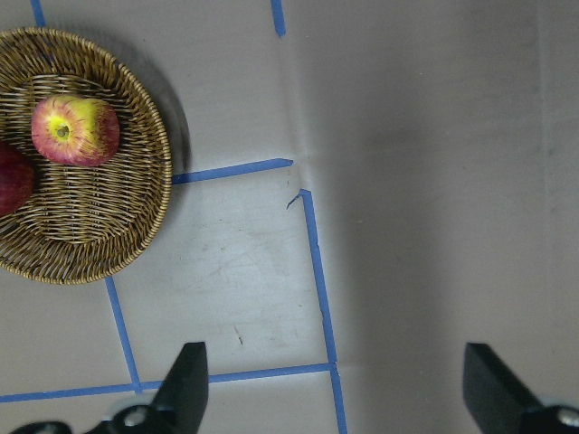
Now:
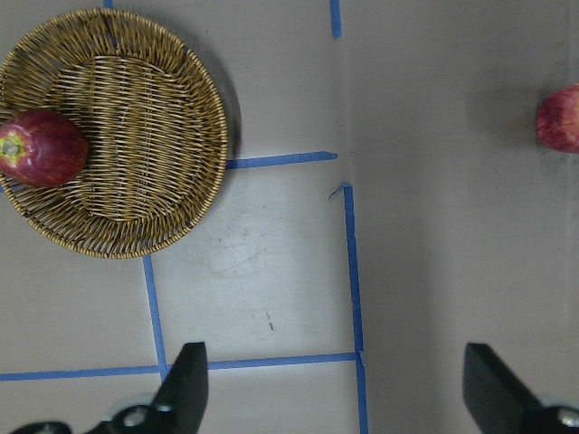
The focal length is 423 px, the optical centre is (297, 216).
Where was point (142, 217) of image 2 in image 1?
[98, 238]
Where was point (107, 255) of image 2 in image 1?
[62, 281]
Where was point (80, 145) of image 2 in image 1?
[22, 172]
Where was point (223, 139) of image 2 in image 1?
[166, 156]
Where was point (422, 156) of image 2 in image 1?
[382, 157]
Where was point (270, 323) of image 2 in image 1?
[239, 337]
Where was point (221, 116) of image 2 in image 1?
[161, 131]
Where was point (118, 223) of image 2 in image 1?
[75, 246]
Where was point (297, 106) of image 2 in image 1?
[245, 112]
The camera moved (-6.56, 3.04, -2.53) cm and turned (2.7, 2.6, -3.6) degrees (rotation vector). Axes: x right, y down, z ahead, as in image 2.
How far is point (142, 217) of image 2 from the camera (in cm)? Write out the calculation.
In image 1: (98, 238)
Lens distortion: small
With the camera's turn undone = (98, 238) rotated by (-2.7, -2.6, 3.6) degrees = (72, 245)
Shift in x = 72 − 142 = -70 px
Pixels from centre = 72 − 297 = -225 px
Depth = (focal length × move right − pixels from centre × move ahead) / shift = (423 × (-6.56) − (-225) × (-2.53)) / (-70) = (-2774.88 − 569.25) / (-70) = -3344.13 / (-70) = 47.8 cm
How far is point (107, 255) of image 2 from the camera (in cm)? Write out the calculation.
In image 1: (62, 281)
Lens distortion: small
With the camera's turn undone = (62, 281) rotated by (-2.7, -2.6, 3.6) degrees = (30, 288)
Shift in x = 30 − 107 = -77 px
Pixels from centre = 30 − 297 = -267 px
Depth = (focal length × move right − pixels from centre × move ahead) / shift = (423 × (-6.56) − (-267) × (-2.53)) / (-77) = (-2774.88 − 675.51) / (-77) = -3450.39 / (-77) = 44.8 cm
